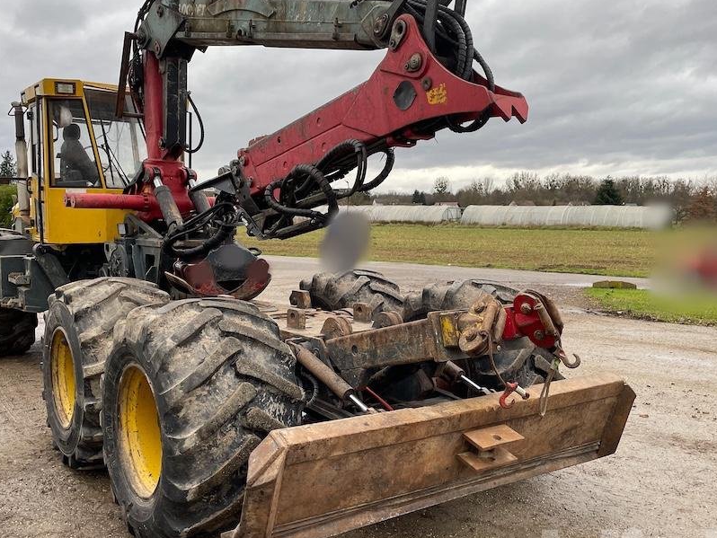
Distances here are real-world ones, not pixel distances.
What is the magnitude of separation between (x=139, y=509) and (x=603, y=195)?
325cm

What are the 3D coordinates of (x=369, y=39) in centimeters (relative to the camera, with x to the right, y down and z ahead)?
(6, -127, 410)

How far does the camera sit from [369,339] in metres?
3.98

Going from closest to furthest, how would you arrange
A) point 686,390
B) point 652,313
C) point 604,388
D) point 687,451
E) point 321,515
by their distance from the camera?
point 321,515 → point 604,388 → point 687,451 → point 686,390 → point 652,313

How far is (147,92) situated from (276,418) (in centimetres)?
360

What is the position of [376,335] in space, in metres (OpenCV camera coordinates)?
(0.09, 0.36, 3.94)

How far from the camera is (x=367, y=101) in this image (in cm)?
405

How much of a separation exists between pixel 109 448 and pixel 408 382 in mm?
1837

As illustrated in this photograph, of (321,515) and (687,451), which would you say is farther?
(687,451)

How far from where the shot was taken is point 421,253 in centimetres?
2944

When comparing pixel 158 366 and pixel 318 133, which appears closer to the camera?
pixel 158 366

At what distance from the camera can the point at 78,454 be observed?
4.78 meters

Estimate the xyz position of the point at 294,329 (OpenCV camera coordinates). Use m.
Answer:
(-0.42, 0.40, 4.89)

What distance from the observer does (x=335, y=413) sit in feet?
14.2

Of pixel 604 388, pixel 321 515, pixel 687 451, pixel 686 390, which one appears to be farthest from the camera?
pixel 686 390

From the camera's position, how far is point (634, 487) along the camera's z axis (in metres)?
4.84

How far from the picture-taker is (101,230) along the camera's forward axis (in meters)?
6.86

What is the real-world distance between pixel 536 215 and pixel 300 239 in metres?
20.8

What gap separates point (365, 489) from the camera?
346 centimetres

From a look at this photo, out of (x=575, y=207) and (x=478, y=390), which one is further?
(x=575, y=207)

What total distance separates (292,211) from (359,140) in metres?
0.74

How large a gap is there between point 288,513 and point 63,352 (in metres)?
2.75

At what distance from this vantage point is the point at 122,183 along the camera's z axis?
7.20 metres
